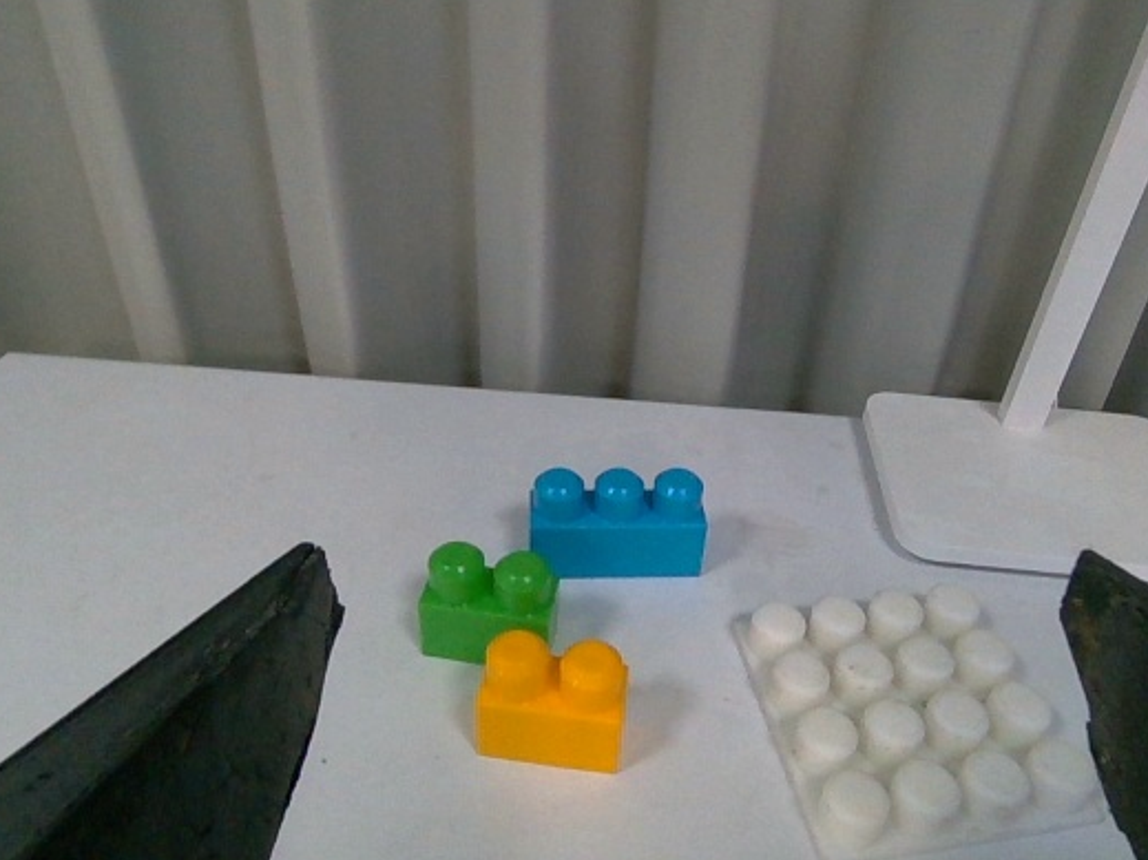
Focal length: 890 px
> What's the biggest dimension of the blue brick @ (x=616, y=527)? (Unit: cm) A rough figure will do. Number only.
9
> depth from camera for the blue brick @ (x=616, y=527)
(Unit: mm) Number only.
475
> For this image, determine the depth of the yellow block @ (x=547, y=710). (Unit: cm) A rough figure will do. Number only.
38
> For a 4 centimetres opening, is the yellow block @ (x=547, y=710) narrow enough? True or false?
False
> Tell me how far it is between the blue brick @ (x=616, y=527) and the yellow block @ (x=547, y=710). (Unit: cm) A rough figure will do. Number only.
12
